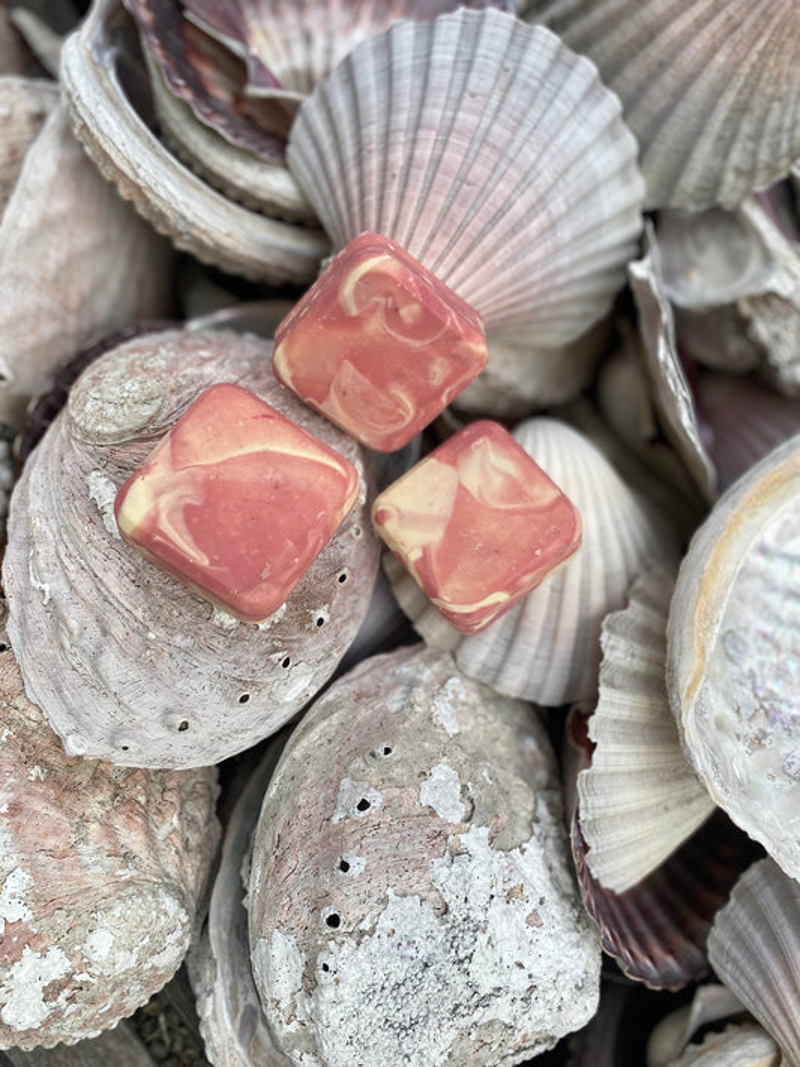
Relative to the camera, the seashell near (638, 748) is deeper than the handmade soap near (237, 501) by 0.056 meters.
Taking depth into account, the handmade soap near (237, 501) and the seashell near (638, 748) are 0.141 meters apart.
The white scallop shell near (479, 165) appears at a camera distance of 0.380 meters.
